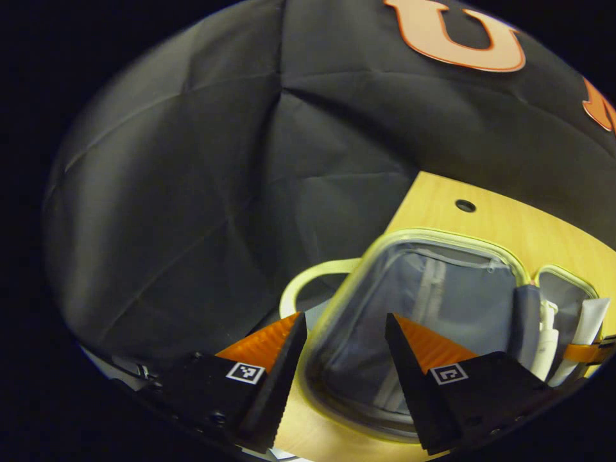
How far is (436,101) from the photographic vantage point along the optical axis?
297 millimetres

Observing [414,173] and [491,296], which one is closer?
[491,296]

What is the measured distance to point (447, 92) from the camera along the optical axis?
262mm

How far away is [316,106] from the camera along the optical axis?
0.47 meters

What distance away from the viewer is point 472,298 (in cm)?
14.3

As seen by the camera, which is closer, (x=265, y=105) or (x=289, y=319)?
(x=289, y=319)

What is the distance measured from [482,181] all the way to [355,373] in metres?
0.55

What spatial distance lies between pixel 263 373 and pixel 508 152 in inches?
22.63

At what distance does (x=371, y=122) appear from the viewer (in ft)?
1.43

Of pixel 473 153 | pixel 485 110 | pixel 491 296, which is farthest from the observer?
pixel 473 153

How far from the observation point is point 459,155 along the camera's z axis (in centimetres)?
36.4

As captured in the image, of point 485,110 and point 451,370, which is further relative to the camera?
point 485,110

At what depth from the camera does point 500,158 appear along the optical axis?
0.939 ft

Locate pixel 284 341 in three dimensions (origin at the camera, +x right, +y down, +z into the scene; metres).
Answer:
(-0.017, 0.075, 0.108)

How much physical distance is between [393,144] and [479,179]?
25.1 centimetres

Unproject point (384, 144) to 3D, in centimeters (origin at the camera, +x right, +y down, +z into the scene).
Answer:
(19.0, -26.4, 47.0)

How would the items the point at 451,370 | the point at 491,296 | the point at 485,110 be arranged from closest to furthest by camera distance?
1. the point at 451,370
2. the point at 491,296
3. the point at 485,110

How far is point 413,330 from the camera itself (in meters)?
0.10

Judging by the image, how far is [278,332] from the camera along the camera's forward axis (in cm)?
11.8

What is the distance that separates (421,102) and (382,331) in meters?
0.50

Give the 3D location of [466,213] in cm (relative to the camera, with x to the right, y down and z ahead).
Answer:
(25.5, -3.4, 26.1)

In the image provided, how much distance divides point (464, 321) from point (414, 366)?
115 millimetres

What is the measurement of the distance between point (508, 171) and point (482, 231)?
28.0 cm
